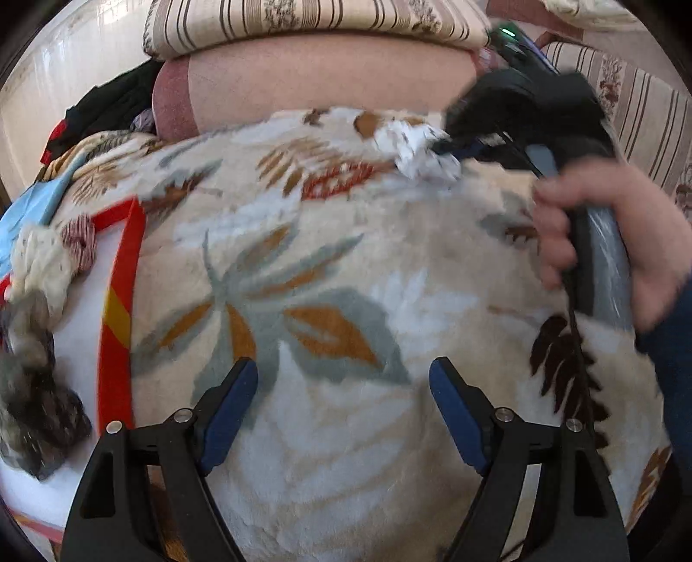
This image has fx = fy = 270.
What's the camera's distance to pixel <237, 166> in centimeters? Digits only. 25.2
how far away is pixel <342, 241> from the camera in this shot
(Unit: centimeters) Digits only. 18.0
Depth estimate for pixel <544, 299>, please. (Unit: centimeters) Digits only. 15.1
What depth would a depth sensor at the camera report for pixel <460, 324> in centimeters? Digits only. 14.1
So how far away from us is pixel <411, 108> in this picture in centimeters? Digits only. 45.5
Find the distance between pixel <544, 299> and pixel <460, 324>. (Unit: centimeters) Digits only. 7.9
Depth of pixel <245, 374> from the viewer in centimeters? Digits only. 10.6
